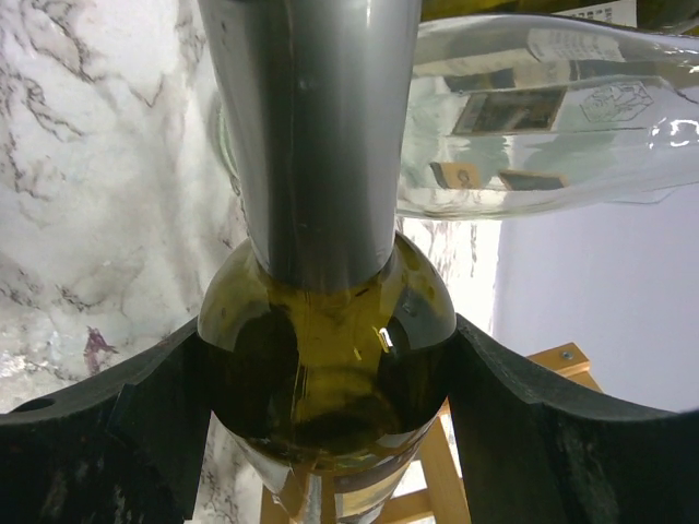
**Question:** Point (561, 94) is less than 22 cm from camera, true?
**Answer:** Yes

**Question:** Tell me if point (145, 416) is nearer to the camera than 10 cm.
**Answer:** Yes

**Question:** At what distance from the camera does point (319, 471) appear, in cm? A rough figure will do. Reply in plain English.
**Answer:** The estimated depth of point (319, 471) from the camera is 10 cm.

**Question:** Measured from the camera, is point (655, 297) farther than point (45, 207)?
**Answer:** Yes

